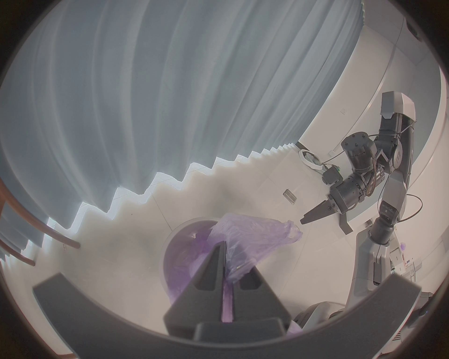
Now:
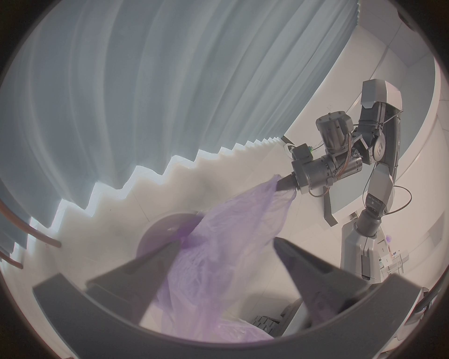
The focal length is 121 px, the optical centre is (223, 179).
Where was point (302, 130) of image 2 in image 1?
[316, 135]
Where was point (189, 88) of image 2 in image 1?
[208, 99]
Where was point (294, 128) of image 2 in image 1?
[308, 133]
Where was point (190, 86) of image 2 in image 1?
[210, 97]
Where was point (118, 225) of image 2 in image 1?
[139, 228]
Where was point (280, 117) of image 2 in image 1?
[294, 124]
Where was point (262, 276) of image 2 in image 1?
[276, 283]
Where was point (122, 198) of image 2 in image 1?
[143, 202]
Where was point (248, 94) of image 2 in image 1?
[264, 103]
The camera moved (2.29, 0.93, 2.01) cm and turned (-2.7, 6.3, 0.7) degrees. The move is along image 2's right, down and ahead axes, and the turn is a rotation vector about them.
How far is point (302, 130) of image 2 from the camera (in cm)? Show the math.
In image 1: (316, 135)
Lens distortion: too large to triangulate
Depth by eye ≈ 173.7 cm
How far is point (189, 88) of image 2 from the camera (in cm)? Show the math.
In image 1: (208, 99)
Lens distortion: too large to triangulate
Depth by eye ≈ 40.5 cm
